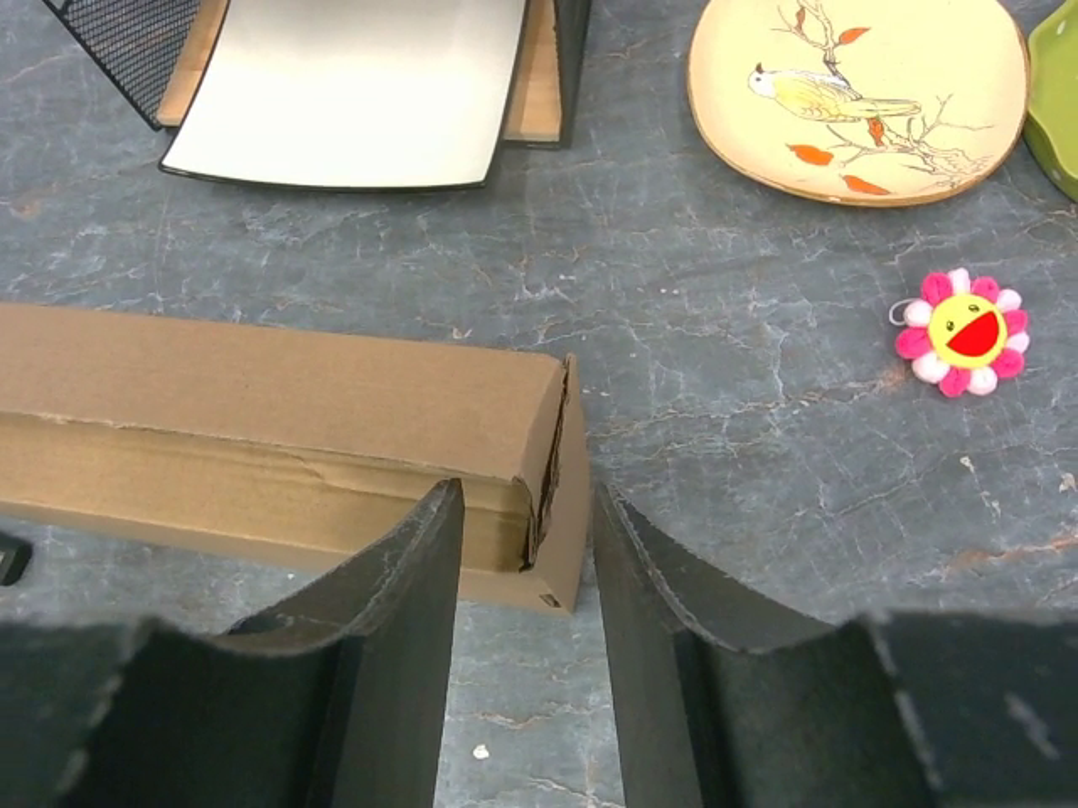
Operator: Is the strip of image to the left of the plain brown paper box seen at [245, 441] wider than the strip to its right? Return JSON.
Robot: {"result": "no"}
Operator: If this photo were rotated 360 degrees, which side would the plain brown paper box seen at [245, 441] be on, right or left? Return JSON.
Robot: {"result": "left"}
